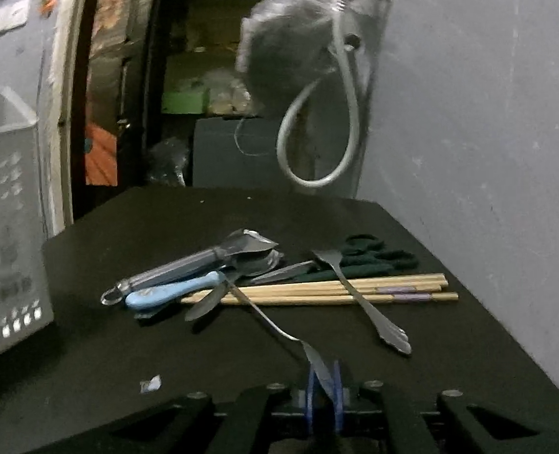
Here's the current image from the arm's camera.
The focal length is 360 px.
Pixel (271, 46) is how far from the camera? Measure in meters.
Depth: 0.668 m.

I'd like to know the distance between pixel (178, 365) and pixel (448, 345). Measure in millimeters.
187 mm

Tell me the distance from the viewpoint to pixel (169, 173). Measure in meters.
Maybe 1.878 m.

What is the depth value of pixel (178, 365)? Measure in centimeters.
Roughly 20.0 cm from the viewpoint.

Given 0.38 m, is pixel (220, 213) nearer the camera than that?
No.

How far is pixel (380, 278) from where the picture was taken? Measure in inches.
Its depth is about 12.6 in.

